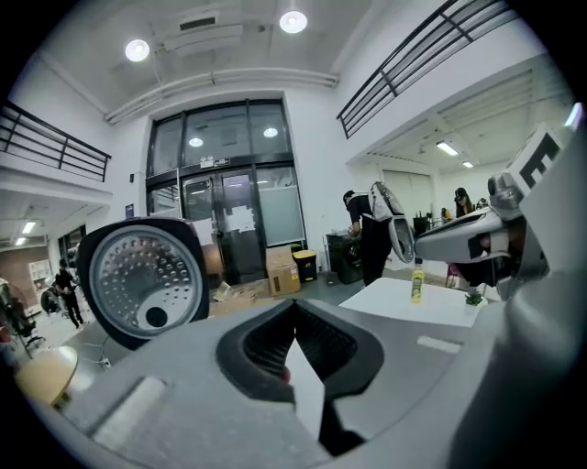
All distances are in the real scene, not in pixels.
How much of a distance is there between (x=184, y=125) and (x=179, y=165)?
1.117 m

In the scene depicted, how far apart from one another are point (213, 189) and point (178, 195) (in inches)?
30.84

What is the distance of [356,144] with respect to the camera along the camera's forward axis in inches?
94.07

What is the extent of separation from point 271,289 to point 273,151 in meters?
2.837

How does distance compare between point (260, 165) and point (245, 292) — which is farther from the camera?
point (260, 165)

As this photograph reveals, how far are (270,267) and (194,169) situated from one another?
253.0 centimetres

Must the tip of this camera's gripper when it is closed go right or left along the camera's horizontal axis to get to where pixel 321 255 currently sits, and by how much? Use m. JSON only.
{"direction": "right", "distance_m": 0.604}

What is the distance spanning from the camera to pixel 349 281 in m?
2.136

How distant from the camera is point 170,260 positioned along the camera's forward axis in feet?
0.693

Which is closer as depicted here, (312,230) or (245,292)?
(245,292)

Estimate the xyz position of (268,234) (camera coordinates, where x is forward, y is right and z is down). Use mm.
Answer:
(2928, -520, 36)

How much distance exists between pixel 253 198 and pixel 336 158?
6.703 ft

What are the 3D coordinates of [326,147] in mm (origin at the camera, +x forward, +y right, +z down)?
(2790, 775, -1932)

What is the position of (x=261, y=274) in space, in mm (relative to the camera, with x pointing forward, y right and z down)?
(2901, -667, 895)

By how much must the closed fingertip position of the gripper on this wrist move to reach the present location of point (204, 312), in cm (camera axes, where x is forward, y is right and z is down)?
(13.2, -19.6, 11.7)

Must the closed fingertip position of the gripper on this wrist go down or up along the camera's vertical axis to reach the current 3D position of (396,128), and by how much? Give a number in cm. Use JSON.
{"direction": "up", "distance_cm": 163.3}

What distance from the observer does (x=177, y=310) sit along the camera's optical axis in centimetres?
21.4

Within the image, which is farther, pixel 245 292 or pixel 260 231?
pixel 260 231

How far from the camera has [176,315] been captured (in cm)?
21.1

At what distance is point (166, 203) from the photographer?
2380 millimetres

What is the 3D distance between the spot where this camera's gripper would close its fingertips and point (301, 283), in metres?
2.532

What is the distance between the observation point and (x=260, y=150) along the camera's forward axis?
2775 mm

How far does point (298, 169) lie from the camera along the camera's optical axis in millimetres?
2759

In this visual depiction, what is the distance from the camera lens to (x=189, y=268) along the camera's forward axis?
23.4cm

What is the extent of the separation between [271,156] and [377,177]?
2.683 meters
